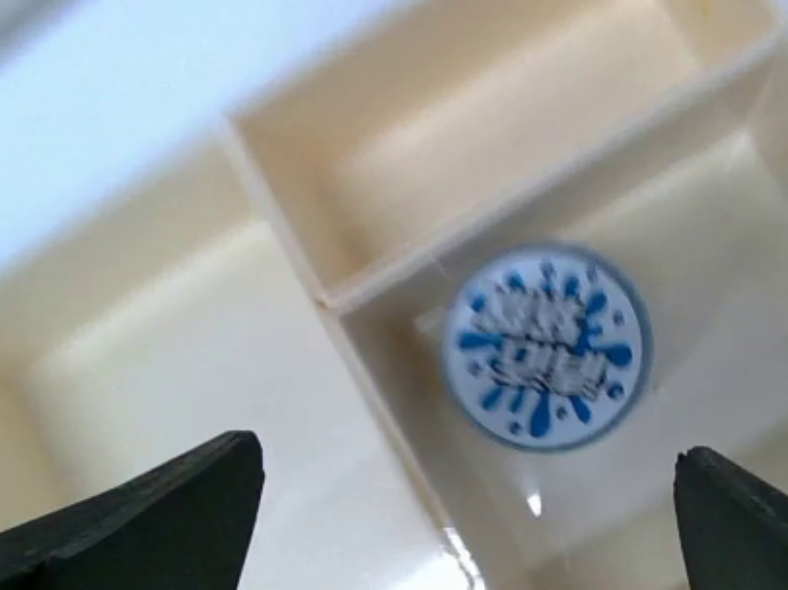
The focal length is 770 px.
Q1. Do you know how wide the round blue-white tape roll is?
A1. roughly 63 mm

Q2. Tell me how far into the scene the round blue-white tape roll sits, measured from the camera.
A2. That's 236 mm.

